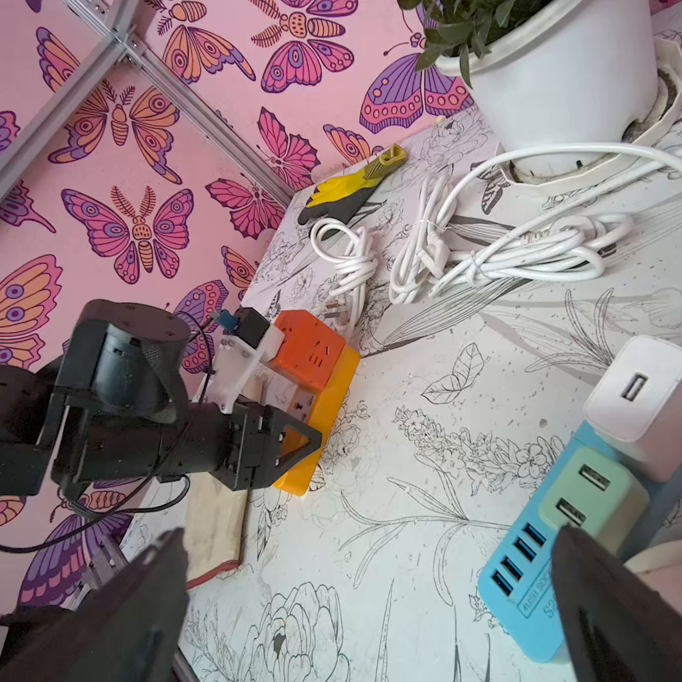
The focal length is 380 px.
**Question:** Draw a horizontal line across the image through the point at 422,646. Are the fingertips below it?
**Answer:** no

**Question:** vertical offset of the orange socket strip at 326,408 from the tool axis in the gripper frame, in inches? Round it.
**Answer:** 6 inches down

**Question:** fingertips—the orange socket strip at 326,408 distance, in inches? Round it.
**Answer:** 13 inches

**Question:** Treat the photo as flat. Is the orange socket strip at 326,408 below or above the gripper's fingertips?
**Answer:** above

